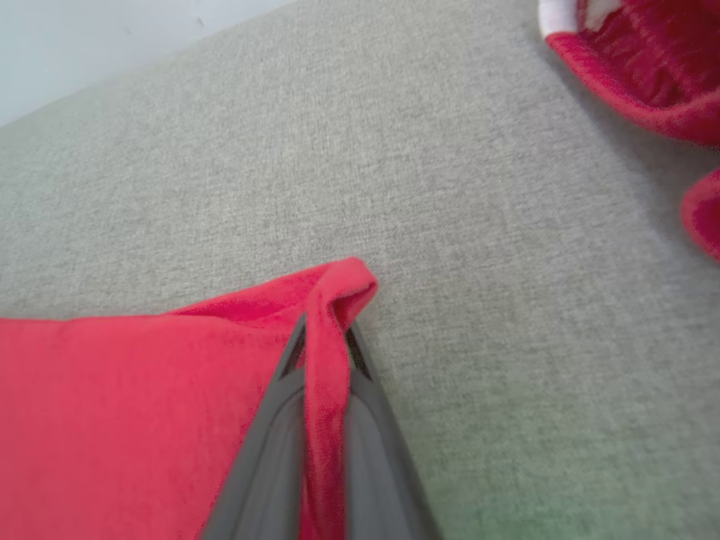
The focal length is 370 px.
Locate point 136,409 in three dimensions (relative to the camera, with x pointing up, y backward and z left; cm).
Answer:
(-4.0, -10.0, 6.3)

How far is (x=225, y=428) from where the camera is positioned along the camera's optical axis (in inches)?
3.66

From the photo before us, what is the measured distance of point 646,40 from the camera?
0.346 feet

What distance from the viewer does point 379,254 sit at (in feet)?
0.38

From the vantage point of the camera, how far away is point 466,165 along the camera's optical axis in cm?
12.1

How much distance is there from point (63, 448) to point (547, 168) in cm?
16.5

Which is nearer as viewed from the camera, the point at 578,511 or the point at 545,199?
the point at 578,511

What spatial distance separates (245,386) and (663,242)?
115 mm

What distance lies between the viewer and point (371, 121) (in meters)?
0.14

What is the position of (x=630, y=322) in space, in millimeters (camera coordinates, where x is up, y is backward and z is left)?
(-13, -94, -65)

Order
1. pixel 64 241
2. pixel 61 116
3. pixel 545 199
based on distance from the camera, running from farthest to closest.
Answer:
pixel 61 116 → pixel 64 241 → pixel 545 199

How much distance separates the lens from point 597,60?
0.393 ft

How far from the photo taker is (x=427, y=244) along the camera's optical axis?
11.2 centimetres

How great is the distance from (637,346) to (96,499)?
0.465ft

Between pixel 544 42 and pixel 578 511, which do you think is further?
pixel 544 42

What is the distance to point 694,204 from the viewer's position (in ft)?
0.28

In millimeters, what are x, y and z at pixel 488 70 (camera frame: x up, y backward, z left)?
(73, -138, -47)

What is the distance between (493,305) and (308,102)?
110mm

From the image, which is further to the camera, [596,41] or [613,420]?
[596,41]

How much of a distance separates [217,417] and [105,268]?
8.3cm

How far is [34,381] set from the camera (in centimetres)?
11.1

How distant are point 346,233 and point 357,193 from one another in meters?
0.02

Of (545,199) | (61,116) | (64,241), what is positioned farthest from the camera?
(61,116)
